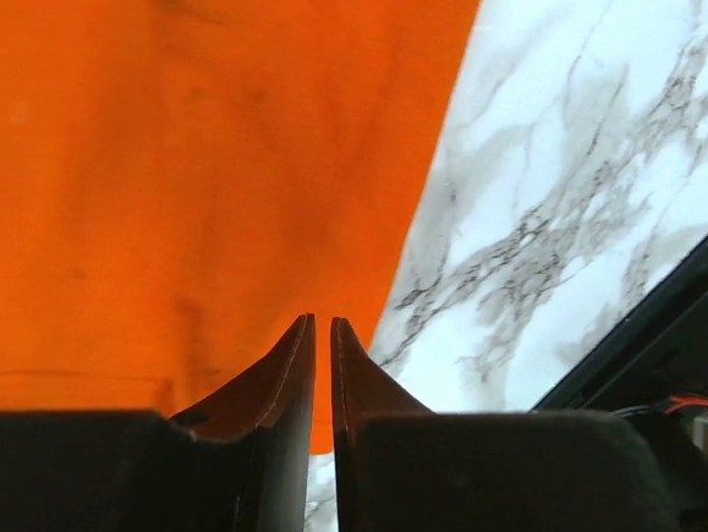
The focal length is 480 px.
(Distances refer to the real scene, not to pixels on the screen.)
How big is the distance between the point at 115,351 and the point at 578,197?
19.9 cm

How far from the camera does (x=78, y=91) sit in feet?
0.471

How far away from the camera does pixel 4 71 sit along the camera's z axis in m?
0.138

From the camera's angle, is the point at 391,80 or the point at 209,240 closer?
the point at 391,80

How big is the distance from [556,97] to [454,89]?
0.037 metres

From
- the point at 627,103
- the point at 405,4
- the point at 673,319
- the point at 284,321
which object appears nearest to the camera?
the point at 405,4

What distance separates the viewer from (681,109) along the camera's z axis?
173mm

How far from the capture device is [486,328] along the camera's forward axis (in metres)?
0.222

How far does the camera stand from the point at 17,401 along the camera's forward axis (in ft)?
0.663

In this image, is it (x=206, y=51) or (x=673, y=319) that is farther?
(x=673, y=319)

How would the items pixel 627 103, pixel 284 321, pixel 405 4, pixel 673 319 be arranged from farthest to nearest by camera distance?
pixel 673 319 > pixel 284 321 > pixel 627 103 > pixel 405 4

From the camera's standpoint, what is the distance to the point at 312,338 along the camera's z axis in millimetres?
149

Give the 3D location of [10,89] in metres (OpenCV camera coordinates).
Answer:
(-0.104, -0.053, 0.141)

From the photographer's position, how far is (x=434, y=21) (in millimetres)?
144

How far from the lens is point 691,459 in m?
0.226

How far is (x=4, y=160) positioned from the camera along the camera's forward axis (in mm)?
151

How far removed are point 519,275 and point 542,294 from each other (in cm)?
1.7

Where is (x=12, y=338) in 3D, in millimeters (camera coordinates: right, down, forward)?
(-136, 29, 185)

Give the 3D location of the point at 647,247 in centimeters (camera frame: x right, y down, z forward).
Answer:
(12.5, -0.8, 20.6)

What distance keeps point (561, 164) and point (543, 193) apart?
13mm

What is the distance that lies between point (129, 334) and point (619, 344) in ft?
0.759

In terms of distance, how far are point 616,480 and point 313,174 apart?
14.7cm

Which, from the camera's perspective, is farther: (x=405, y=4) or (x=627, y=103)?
(x=627, y=103)
